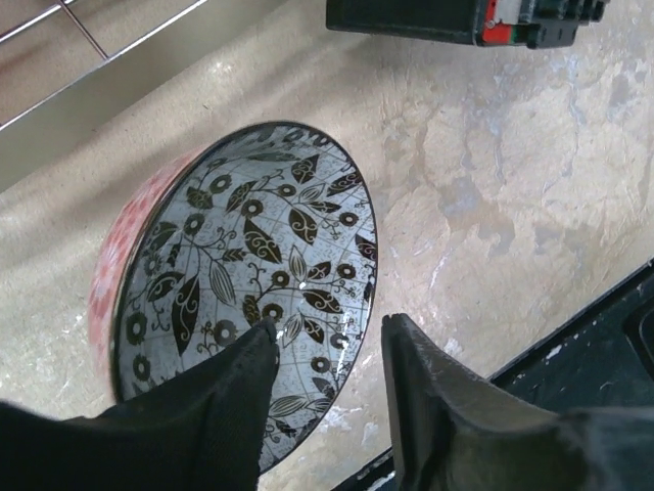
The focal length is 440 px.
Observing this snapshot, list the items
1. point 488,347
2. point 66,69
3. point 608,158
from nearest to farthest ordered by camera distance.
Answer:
point 66,69
point 488,347
point 608,158

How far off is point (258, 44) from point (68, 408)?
0.579 ft

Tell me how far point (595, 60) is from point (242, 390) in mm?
268

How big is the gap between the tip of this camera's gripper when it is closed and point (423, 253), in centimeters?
8.4

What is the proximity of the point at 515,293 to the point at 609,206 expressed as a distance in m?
0.08

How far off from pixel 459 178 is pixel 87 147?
0.17 m

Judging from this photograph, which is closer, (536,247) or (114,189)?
(114,189)

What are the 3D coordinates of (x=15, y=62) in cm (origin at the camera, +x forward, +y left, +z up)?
(18.9, 12.7, 7.5)

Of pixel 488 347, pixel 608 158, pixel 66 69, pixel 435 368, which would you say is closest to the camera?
pixel 435 368

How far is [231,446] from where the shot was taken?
0.277 ft

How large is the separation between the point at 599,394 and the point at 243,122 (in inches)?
9.11

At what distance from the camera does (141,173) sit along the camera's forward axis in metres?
0.20

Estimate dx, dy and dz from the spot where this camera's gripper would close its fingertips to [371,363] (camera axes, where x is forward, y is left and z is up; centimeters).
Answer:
(5.9, -1.8, -3.0)

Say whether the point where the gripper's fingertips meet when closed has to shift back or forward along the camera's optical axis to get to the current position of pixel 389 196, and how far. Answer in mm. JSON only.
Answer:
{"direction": "forward", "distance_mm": 66}

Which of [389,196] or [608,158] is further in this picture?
[608,158]

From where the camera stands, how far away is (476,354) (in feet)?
0.71

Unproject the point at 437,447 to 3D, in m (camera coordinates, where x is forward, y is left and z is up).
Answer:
(0.057, -0.015, -0.027)

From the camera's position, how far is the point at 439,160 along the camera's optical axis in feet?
0.73

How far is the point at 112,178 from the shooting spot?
0.631ft

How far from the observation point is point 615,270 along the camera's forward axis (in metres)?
0.24

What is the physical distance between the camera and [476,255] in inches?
8.71

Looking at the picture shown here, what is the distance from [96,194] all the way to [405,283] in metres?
0.14

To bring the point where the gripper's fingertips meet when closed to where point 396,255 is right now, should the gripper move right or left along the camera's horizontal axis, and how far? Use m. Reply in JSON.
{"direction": "right", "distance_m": 0.031}

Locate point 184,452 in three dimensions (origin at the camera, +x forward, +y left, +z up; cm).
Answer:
(6.2, 2.0, -2.9)

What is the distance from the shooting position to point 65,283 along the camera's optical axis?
0.19m

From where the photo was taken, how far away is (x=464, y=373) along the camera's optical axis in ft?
0.31

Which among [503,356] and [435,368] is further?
[503,356]
